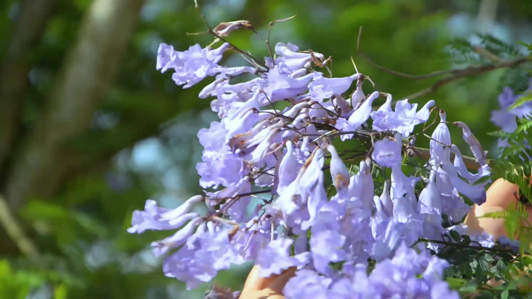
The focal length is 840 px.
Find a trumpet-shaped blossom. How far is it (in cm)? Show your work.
Location: (401, 117)
Opposite edges: (373, 124), (434, 103)
Size in pixels = sqrt((434 - 373)**2 + (124 - 103)**2) = 65 px
True size ~ 3.8 cm
Depth = focal length * true size / size in pixels = 840 * 3.8 / 65 = 49.1 cm
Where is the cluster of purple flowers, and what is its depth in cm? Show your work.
Location: (304, 189)
Opposite edges: (205, 152), (492, 240)
Size in pixels = sqrt((492 - 205)**2 + (240 - 152)**2) = 300 px
True size ~ 17.8 cm
Depth = focal length * true size / size in pixels = 840 * 17.8 / 300 = 49.8 cm
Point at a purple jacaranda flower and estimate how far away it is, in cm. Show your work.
Location: (304, 194)
Opposite edges: (289, 226), (322, 150)
Size in pixels = sqrt((322 - 289)**2 + (226 - 150)**2) = 83 px
True size ~ 4.6 cm
Depth = focal length * true size / size in pixels = 840 * 4.6 / 83 = 46.6 cm
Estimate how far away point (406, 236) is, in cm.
47.3
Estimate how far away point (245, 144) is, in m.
0.503
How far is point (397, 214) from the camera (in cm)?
48.0
